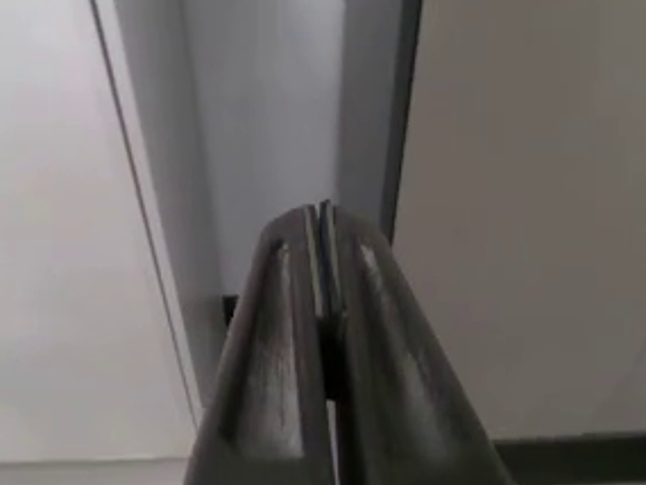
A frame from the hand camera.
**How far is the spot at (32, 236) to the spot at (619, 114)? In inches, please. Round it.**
~21 inches

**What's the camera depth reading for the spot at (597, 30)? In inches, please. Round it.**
It's 22 inches away.

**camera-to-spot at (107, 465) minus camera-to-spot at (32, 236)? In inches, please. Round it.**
It's 15 inches deeper.

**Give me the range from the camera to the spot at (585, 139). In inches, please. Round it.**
Around 26 inches.

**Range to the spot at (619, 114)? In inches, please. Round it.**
It's about 25 inches away.

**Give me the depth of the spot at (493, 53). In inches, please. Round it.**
Approximately 22 inches.

